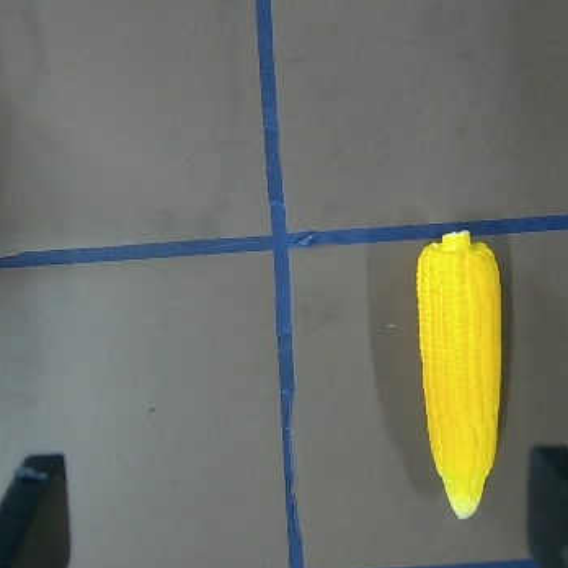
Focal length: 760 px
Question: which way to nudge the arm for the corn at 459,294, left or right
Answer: Right.

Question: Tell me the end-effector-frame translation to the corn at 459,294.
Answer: Right by 12.1 centimeters, down by 3.4 centimeters and forward by 30.1 centimeters.

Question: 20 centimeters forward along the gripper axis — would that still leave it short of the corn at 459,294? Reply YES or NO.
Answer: YES.

